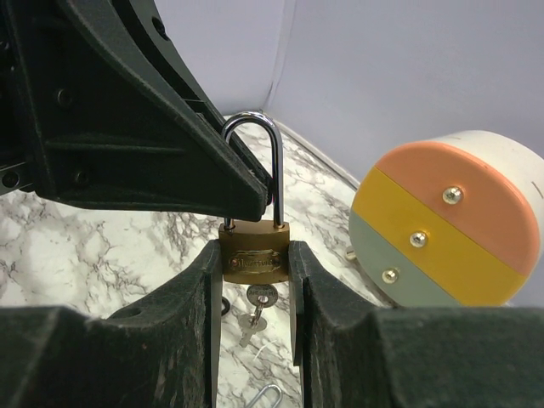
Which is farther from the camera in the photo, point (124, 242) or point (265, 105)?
point (265, 105)

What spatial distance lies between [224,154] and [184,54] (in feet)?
2.260

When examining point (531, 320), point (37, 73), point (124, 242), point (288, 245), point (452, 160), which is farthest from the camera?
point (124, 242)

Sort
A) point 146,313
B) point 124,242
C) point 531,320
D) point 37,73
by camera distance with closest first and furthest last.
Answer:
1. point 531,320
2. point 146,313
3. point 37,73
4. point 124,242

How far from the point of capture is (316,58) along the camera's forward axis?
772 mm

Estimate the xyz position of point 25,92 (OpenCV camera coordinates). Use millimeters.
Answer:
(-80, -37, 107)

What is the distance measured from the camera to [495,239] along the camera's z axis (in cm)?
36.9

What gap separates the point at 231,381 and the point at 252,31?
2.388 ft

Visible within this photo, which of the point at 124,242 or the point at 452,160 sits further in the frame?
the point at 124,242

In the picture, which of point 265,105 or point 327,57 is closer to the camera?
point 327,57

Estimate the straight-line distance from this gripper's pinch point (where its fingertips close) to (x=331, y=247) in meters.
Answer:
0.446

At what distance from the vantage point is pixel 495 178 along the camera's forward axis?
357 mm

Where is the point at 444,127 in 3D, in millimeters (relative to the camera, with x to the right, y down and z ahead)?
(308, -140, 599)

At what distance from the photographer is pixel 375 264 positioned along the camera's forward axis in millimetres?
501

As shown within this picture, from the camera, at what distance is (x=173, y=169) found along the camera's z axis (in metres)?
0.123

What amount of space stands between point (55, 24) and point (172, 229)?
437mm

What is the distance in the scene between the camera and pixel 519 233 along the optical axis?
351 millimetres

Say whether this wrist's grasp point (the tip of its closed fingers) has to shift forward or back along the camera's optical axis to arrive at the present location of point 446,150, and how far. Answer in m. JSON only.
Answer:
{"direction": "forward", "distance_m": 0.239}

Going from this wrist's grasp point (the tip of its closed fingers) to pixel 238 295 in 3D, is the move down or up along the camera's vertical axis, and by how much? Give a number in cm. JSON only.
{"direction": "down", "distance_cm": 10.5}

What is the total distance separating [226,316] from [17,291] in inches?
9.73

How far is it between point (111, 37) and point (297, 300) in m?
0.100

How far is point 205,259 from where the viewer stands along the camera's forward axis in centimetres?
11.7

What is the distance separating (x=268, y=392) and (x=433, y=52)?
59.1cm

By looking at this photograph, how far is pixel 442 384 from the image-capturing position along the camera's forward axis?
0.030 meters

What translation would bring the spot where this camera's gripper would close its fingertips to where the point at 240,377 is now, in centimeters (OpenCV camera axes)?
(-3.0, 17.7, 22.8)

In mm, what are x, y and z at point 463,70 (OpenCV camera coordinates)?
(316, -224, 550)

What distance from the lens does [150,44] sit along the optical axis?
122 millimetres
